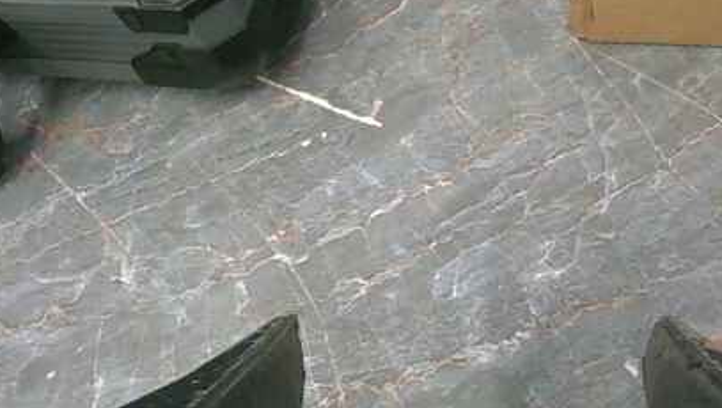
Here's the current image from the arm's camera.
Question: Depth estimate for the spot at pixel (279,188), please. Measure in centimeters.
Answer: 27.6

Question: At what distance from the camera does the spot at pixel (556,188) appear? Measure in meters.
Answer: 0.240

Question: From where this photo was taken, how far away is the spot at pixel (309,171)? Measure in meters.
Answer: 0.275

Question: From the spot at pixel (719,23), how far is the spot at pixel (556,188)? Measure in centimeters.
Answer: 7.5

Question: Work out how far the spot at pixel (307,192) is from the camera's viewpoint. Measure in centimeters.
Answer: 27.1

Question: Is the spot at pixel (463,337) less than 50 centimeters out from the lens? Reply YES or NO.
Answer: YES

